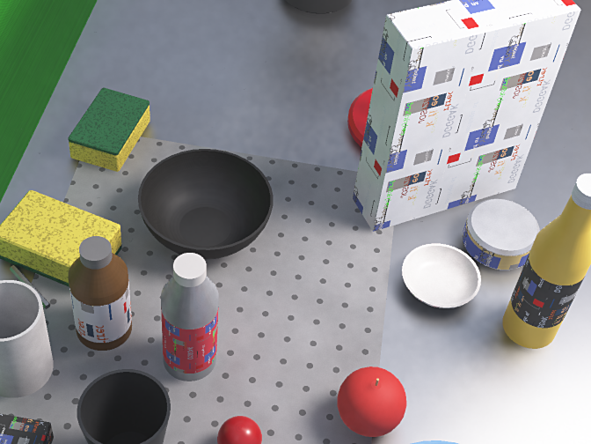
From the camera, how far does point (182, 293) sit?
36.84 inches

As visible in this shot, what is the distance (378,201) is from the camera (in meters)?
1.138

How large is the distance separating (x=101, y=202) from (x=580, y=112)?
0.640m

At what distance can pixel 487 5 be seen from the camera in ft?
3.346

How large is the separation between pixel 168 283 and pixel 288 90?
44.8cm

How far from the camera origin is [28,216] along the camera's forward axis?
3.611 ft

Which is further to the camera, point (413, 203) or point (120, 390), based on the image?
point (413, 203)

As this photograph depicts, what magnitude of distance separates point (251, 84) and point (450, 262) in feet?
1.215

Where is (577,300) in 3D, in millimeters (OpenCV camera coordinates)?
(319, 89, 1136)

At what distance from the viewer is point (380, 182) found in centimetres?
112.0

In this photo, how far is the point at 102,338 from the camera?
1.029 meters

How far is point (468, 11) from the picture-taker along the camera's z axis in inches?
39.83

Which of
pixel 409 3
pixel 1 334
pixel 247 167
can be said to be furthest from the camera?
pixel 409 3

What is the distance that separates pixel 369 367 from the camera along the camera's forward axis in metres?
0.993

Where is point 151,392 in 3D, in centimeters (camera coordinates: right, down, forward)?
(-13.2, 15.7, 93.4)

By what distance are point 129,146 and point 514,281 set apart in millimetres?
480

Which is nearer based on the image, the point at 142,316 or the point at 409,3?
the point at 142,316

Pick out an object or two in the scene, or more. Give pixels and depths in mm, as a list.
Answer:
- can (499,233): 1145 mm
- bottle (100,296): 975 mm
- box (456,103): 1060 mm
